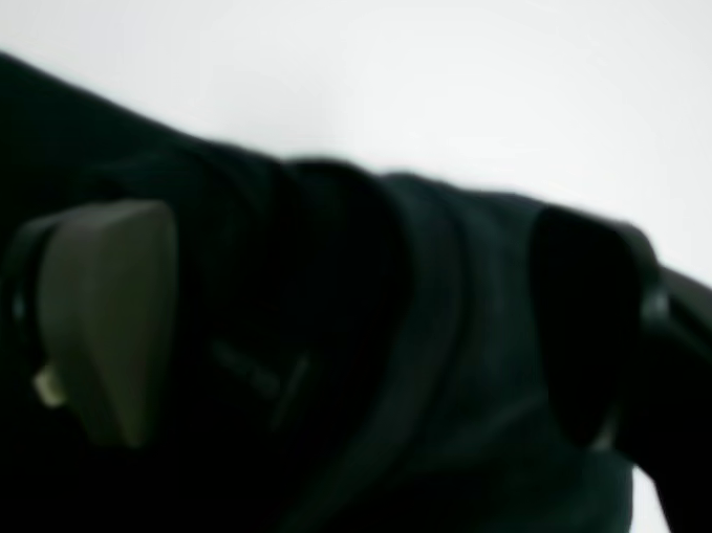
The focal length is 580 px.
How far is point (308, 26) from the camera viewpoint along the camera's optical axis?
0.24 m

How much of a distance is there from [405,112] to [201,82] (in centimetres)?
8.2

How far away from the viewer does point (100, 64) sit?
0.21 meters

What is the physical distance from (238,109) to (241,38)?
0.112ft

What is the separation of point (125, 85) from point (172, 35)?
0.098ft

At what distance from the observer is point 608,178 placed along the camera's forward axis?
257 millimetres

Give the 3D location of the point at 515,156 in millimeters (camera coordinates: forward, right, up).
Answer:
(248, 68, 47)

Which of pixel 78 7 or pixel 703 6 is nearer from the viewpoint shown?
pixel 78 7

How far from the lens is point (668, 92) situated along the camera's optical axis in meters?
0.29

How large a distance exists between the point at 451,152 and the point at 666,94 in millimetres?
127

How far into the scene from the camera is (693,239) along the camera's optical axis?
0.26 m

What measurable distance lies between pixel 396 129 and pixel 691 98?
161 mm

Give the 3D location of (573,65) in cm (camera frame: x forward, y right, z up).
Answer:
(27.5, 10.3, 9.5)

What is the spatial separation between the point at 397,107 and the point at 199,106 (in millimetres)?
80

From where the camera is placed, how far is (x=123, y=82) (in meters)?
0.21

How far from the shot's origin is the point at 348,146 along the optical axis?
0.23 m

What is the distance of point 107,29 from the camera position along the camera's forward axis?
0.717ft

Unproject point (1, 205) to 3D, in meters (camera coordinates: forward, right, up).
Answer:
(0.140, -0.087, 0.015)

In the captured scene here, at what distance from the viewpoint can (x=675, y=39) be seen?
0.30 meters

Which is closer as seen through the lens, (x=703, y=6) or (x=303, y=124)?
(x=303, y=124)
